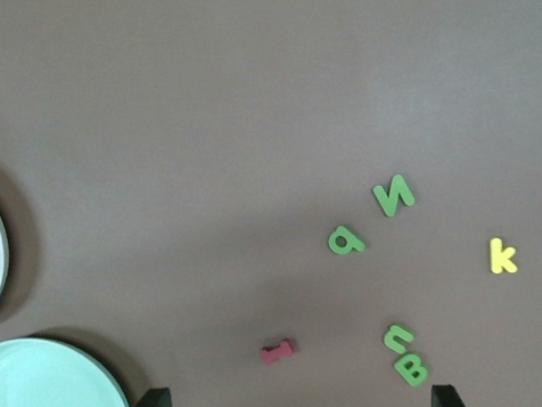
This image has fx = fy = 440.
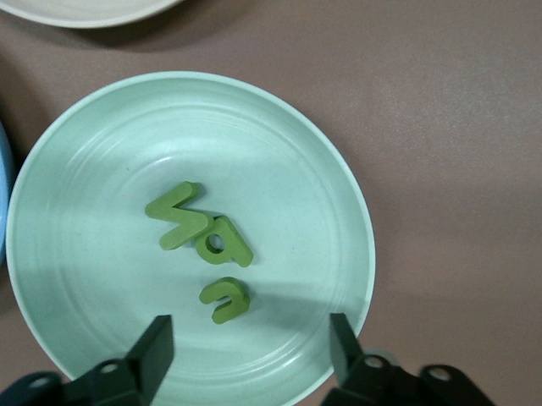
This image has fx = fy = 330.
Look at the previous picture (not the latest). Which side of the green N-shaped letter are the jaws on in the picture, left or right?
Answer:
left
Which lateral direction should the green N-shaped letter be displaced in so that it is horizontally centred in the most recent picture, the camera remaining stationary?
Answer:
right
